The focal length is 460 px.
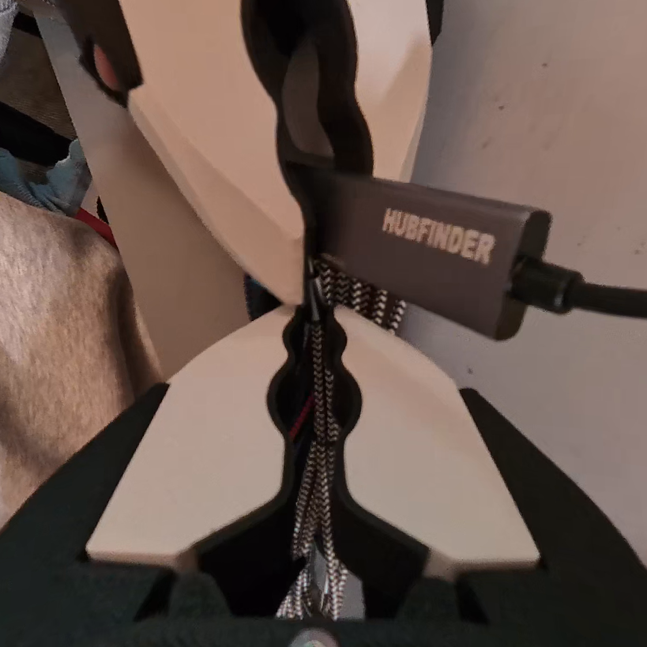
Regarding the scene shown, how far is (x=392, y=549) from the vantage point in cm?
6.7

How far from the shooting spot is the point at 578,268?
0.135m

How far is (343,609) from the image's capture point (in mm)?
184

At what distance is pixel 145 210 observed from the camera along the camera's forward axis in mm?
204

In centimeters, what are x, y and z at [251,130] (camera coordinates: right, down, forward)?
(-1.4, -3.8, 9.3)

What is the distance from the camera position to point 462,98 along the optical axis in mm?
144

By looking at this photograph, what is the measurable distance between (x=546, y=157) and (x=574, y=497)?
0.101m

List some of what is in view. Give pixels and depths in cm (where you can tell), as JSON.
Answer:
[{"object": "braided cables", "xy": [323, 394]}, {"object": "hub", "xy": [422, 249], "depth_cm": 8.1}]

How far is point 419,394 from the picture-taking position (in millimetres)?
95

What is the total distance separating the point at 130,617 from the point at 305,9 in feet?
0.392

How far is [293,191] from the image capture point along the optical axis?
3.96 inches

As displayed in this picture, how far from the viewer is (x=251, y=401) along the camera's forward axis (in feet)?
0.299

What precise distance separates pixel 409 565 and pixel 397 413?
2.9 cm

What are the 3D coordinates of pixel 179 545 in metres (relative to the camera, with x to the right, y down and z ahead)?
(-0.020, 0.031, 0.064)
